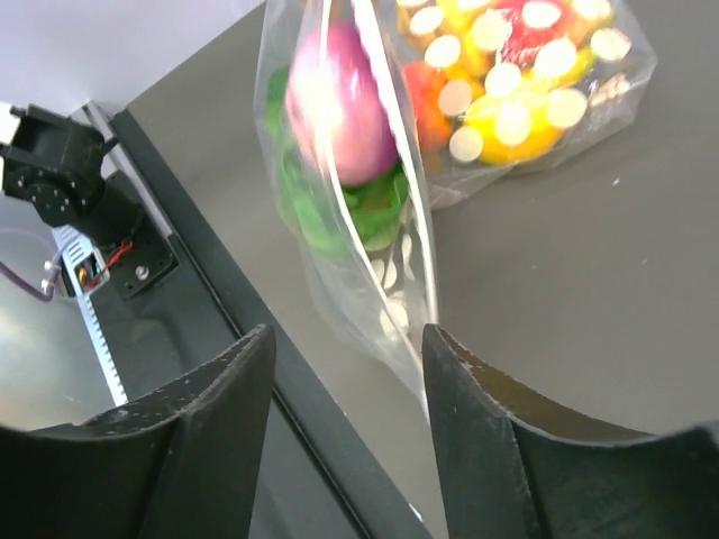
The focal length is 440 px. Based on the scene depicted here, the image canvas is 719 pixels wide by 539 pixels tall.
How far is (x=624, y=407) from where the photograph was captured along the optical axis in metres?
0.296

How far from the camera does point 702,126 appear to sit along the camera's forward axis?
37.3 cm

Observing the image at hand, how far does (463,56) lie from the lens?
14.34 inches

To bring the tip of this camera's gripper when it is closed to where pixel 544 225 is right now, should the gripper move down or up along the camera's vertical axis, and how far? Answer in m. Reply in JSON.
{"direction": "up", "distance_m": 0.061}

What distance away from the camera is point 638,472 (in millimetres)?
42

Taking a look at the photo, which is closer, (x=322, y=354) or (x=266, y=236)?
(x=322, y=354)

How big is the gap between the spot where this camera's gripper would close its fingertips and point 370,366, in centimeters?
22.0

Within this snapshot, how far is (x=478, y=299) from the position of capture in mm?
360

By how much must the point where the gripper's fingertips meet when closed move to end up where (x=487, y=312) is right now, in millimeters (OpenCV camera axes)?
(106, 11, 204)

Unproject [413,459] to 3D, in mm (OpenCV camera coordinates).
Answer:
(40, 136, 319)

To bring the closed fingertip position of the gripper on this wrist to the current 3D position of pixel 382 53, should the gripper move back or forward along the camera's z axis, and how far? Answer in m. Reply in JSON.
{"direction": "forward", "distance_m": 0.035}

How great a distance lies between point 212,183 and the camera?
1.695 ft

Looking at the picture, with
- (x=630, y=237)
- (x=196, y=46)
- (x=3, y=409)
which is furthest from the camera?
(x=196, y=46)

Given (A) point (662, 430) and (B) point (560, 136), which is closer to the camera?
(A) point (662, 430)

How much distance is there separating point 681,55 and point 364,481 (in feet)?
1.563

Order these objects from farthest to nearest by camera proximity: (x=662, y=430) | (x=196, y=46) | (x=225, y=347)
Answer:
(x=196, y=46)
(x=225, y=347)
(x=662, y=430)

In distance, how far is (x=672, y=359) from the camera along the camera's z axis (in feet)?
0.987

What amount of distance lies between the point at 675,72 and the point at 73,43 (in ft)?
2.478

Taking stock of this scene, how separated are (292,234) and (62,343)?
276 millimetres

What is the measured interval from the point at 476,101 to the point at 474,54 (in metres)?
0.038

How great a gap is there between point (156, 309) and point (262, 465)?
0.201 m

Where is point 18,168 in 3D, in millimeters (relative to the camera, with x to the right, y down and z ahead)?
(-295, -90, 376)

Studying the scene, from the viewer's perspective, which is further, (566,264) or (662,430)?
(566,264)

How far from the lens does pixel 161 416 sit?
0.074 m

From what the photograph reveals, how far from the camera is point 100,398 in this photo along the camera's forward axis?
0.419 meters

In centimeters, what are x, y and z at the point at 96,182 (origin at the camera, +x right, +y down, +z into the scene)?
(-26.1, -9.0, 43.2)

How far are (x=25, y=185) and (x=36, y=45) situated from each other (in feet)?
1.164
